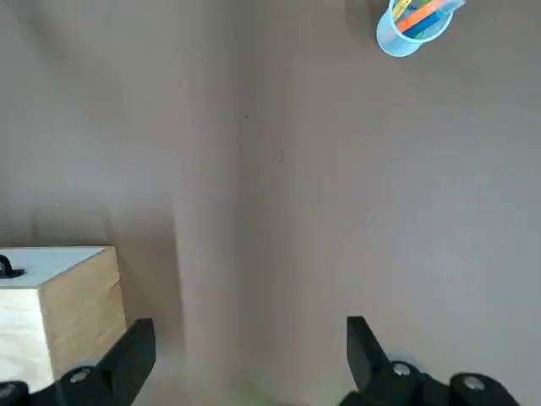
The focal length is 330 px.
Assess if the point at 434,263 is at a larger distance from the camera than the cabinet located at 51,295.
a. No b. Yes
Answer: b
How much distance separates the camera from the point at 426,281?
a. 43 cm b. 63 cm
Answer: b
In this photo, does the point at 217,295 lie less than 40 cm from the point the shot was taken from?
a. No b. Yes
Answer: a
What's the camera depth reading for the point at 239,39?
a. 27 cm b. 58 cm c. 13 cm d. 124 cm
Answer: b
What's the range from the camera to the point at 448,13?
a. 12 cm b. 6 cm c. 24 cm d. 46 cm
Answer: d
